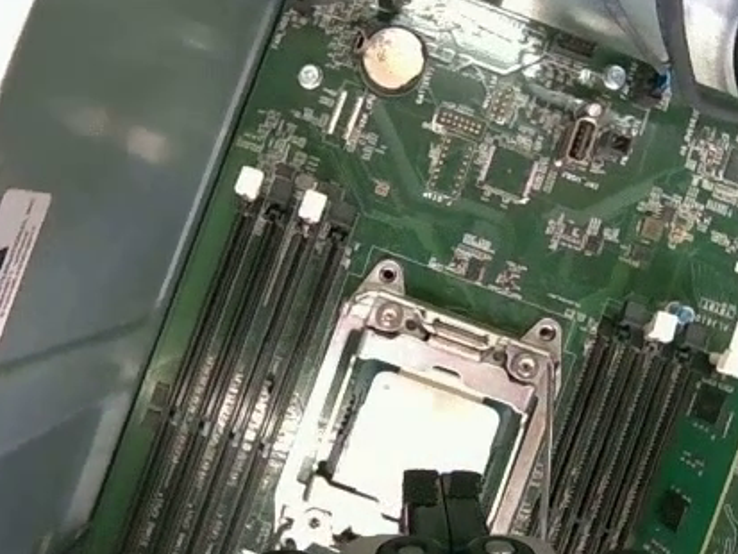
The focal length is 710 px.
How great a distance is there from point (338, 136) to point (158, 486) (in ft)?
0.42

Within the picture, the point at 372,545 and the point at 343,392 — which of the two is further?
the point at 343,392

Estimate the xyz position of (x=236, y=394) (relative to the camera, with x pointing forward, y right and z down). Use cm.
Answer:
(23.2, -4.2, 3.7)

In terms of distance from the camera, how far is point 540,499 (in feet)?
0.77

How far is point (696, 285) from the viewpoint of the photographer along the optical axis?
0.760ft

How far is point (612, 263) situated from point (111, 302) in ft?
0.51

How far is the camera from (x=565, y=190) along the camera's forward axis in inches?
9.08

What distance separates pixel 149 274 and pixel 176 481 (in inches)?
2.80

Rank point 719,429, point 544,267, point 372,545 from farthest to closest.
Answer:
point 544,267
point 719,429
point 372,545

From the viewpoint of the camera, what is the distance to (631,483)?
0.759 feet

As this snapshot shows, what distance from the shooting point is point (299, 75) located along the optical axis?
22.9 cm

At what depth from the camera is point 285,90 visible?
230 millimetres

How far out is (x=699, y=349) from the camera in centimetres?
21.6

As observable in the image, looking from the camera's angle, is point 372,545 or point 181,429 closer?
point 372,545

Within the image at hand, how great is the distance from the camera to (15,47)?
84 mm

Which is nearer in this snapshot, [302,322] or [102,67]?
[102,67]

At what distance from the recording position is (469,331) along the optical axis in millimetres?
228

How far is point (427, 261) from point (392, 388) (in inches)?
1.66

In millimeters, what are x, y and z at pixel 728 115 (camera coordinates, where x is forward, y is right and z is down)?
(220, 116, -52)

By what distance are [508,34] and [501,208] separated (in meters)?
0.06

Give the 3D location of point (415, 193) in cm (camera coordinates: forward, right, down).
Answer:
(23.1, 1.5, -2.7)

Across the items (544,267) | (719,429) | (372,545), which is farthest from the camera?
(544,267)

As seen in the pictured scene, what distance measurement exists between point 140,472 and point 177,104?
0.12 meters
